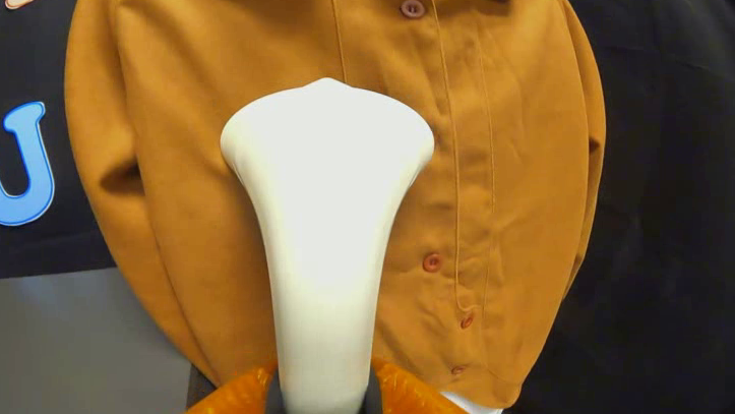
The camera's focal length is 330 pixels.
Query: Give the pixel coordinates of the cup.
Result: I can't find the cup in this picture.
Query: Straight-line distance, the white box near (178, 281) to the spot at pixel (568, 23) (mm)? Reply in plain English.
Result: The camera can't see the white box from here.
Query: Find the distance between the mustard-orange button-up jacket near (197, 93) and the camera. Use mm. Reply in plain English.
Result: Maybe 157 millimeters.
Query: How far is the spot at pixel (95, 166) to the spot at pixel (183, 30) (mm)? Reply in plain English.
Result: Around 103 millimeters, point to point.
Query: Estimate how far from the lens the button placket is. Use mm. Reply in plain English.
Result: Its depth is about 241 millimeters.
